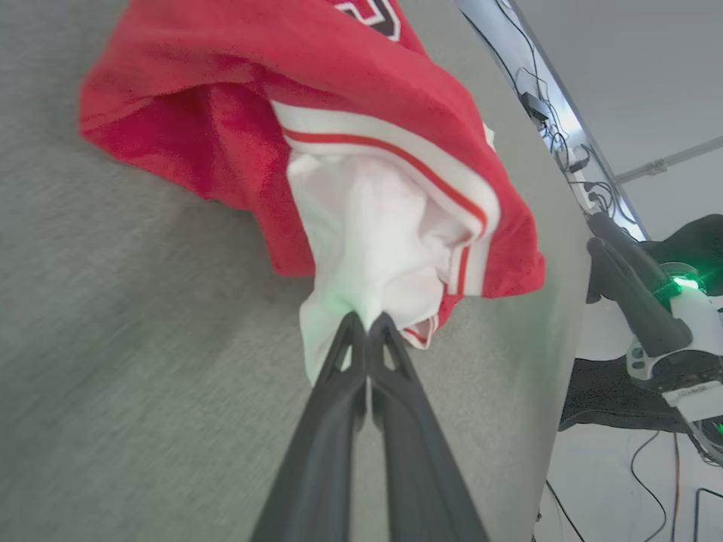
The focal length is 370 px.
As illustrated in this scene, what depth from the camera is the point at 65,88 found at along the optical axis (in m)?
0.161

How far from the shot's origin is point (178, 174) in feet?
0.555

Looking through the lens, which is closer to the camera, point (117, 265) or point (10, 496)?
point (10, 496)

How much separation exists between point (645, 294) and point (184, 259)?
0.272m

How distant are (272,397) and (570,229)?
1.556 feet

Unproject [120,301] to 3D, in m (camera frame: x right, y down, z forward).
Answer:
(-0.094, 0.012, 0.145)

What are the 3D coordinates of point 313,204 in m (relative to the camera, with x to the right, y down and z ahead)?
(-0.016, -0.022, 0.122)

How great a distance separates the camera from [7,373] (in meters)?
0.118

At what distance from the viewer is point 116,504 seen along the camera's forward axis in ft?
0.407

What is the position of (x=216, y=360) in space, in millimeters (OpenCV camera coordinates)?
(-63, 39, 160)

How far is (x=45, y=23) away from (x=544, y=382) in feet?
1.414

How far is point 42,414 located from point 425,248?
0.140 meters

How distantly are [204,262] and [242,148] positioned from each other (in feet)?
0.194

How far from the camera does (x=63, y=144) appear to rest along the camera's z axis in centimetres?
15.2

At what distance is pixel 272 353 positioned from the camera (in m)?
0.176

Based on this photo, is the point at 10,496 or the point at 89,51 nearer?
the point at 10,496

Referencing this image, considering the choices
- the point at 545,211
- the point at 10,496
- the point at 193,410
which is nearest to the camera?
the point at 10,496

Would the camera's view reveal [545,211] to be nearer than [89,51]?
No

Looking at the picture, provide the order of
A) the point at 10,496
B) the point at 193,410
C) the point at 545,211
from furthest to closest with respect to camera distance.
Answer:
the point at 545,211, the point at 193,410, the point at 10,496

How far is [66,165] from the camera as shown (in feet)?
0.493

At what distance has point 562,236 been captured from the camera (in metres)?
0.470

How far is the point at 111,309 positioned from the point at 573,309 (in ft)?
1.495

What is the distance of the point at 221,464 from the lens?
0.487 feet
